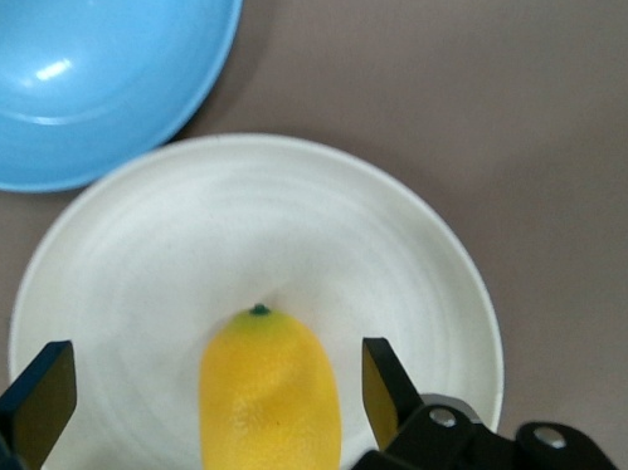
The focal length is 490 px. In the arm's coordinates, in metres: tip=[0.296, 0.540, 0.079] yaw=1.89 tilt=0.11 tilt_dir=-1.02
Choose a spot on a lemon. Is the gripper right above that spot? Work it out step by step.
Lemon: pixel (268, 390)
Spot straight below the gripper: (242, 274)
Gap right in the image: about 0.016 m
Gap up in the image: about -0.020 m
Image right, in the arm's axes = (cos(yaw), sin(yaw)) = (cos(1.89), sin(1.89)) = (-0.314, 0.949)
Image up, in the arm's axes = (-sin(yaw), cos(yaw)) = (-0.949, -0.314)
Move = gap right * image right + gap up * image up = 0.016 * (-0.314, 0.949) + (-0.020) * (-0.949, -0.314) = (0.014, 0.021) m
Target = tip + move = (0.296, 0.540) + (0.014, 0.021) = (0.310, 0.561) m
Distance to move = sqrt(0.014^2 + 0.021^2) = 0.025 m
Lined up (within 0.02 m)? 0.025 >= 0.02, so no
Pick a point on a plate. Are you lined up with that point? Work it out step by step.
Plate: pixel (159, 244)
Spot straight below the gripper: (242, 274)
Gap right in the image: about -0.038 m
Gap up in the image: about 0.016 m
Image right, in the arm's axes = (cos(yaw), sin(yaw)) = (cos(1.89), sin(1.89)) = (-0.314, 0.949)
Image up, in the arm's axes = (-sin(yaw), cos(yaw)) = (-0.949, -0.314)
Move = gap right * image right + gap up * image up = -0.038 * (-0.314, 0.949) + 0.016 * (-0.949, -0.314) = (-0.003, -0.041) m
Target = tip + move = (0.296, 0.540) + (-0.003, -0.041) = (0.293, 0.499) m
Distance to move = sqrt((-0.003)^2 + (-0.041)^2) = 0.041 m
Lined up (within 0.02 m)? 0.041 >= 0.02, so no
